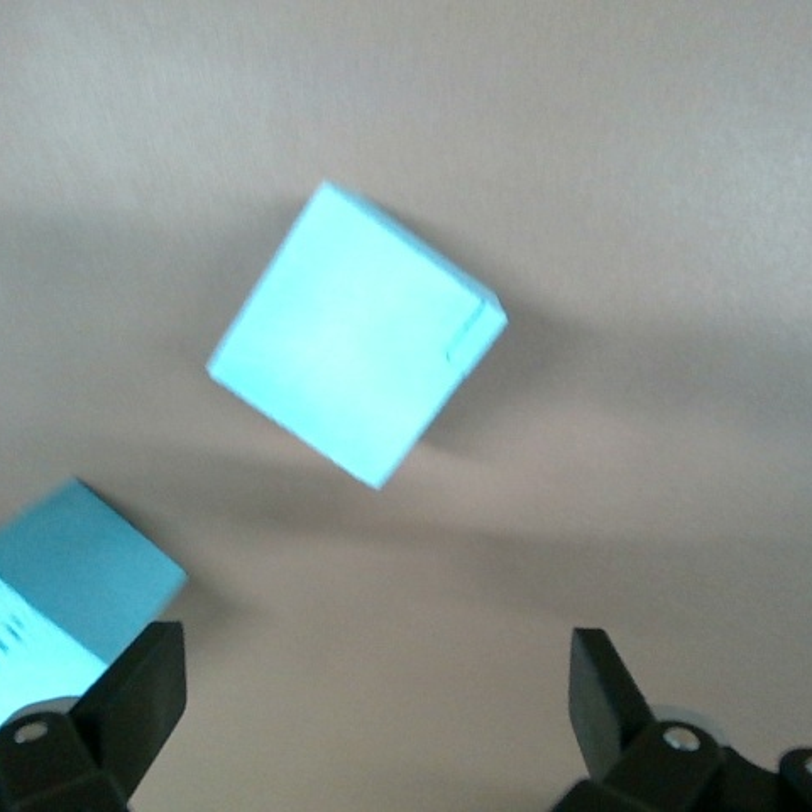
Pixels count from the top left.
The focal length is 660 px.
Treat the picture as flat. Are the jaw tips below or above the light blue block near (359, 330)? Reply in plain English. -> The jaw tips appear below the light blue block near (359, 330) in the picture.
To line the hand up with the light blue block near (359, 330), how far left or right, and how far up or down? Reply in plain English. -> The sideways and vertical offset from the gripper's axis to the light blue block near (359, 330) is 0.6 centimeters left and 8.3 centimeters up.
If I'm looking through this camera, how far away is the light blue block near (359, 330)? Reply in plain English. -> Measured from the camera, the light blue block near (359, 330) is 17.7 centimeters away.
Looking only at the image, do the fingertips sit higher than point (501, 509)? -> No.
